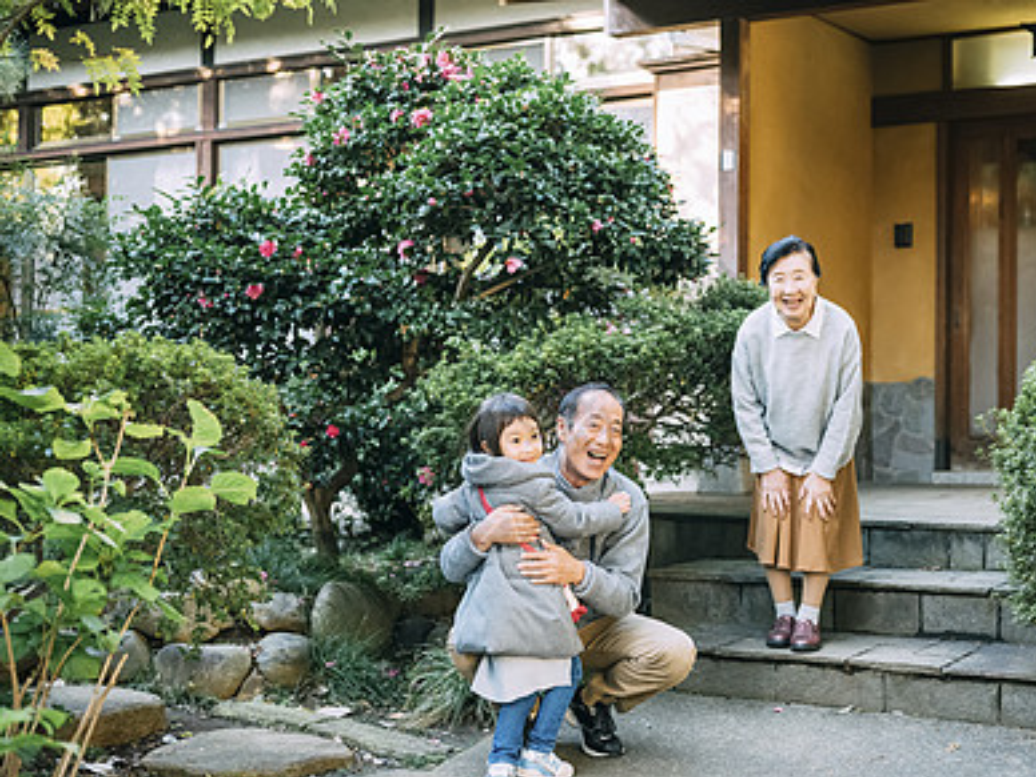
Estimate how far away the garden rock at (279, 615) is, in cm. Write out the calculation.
Endpoints: (250, 614), (308, 614)
Physical size ~ 27.3 cm
Size in pixels = 308 - 250 = 58 px
Focal length ~ 1330 px
Distance = focal length * physical size / size in pixels = 1330 * 27.3 / 58 = 626.0 cm
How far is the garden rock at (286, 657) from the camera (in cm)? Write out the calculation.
Endpoints: (254, 660), (311, 660)
Physical size ~ 25.8 cm
Size in pixels = 311 - 254 = 57 px
Distance = focal length * physical size / size in pixels = 1330 * 25.8 / 57 = 602.0 cm
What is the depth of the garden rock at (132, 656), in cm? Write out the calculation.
Endpoints: (132, 630), (132, 682)
Physical size ~ 22.7 cm
Size in pixels = 682 - 630 = 52 px
Distance = focal length * physical size / size in pixels = 1330 * 22.7 / 52 = 580.6 cm
